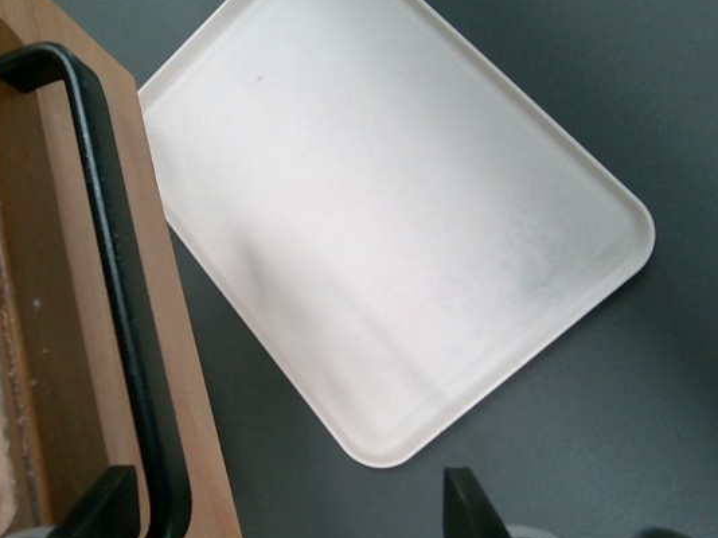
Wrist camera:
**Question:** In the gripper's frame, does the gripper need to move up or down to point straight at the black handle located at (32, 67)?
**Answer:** You'd move up.

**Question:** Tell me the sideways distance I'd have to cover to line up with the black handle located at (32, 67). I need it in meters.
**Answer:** Best guess: 0.094 meters left.

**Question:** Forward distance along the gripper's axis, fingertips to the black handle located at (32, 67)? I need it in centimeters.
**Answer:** It's 4.7 centimeters.

